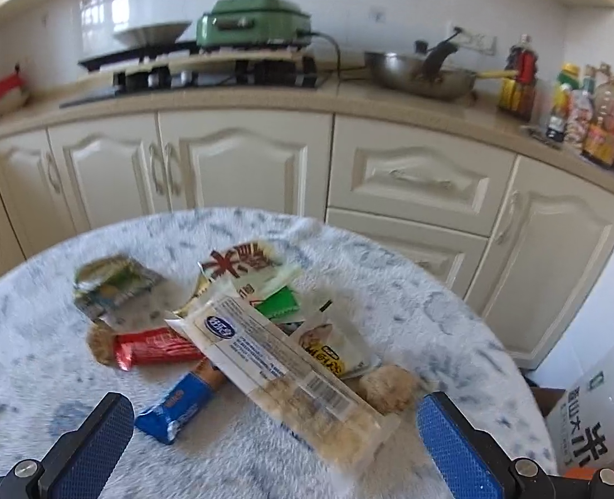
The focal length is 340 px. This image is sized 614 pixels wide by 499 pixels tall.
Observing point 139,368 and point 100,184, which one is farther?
point 100,184

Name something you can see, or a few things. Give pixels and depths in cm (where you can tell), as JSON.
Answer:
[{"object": "white rice bag", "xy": [604, 408]}, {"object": "gold-red bag", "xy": [240, 260], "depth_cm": 25.1}, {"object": "long clear cracker pack", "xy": [281, 375]}, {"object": "red wrapper", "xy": [155, 348], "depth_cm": 21.4}, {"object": "crumpled green-white wrapper", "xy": [113, 281], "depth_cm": 24.7}, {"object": "blue wrapper", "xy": [180, 406], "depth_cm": 17.6}]

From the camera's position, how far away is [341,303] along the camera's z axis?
0.28m

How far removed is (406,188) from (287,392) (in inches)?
24.41

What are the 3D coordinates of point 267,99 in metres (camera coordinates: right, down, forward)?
(-0.073, -0.304, 0.646)

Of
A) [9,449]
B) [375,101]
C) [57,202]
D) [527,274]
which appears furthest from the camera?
[57,202]

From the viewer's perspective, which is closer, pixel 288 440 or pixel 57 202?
pixel 288 440

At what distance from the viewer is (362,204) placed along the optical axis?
2.460ft

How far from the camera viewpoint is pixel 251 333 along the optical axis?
186mm

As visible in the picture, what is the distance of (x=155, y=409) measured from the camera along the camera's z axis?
0.17 meters

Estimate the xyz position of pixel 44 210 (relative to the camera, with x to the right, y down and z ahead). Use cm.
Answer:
(-86.0, -16.3, 89.7)

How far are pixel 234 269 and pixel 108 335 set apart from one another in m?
0.11

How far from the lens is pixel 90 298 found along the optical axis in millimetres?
229

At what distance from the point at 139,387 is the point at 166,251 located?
0.509ft

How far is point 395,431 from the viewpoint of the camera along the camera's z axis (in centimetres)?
18.5

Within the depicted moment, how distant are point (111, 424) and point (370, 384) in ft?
0.49

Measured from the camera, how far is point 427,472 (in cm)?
16.2

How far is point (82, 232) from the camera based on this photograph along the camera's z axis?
0.93 meters
